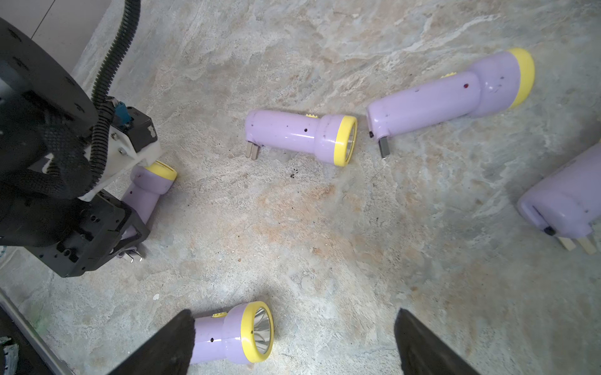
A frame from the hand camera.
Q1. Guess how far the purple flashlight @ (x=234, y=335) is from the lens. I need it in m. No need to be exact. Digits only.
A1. 0.18

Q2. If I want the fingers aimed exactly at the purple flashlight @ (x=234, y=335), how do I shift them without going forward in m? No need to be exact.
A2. 0.05 to the left / 0.09 down

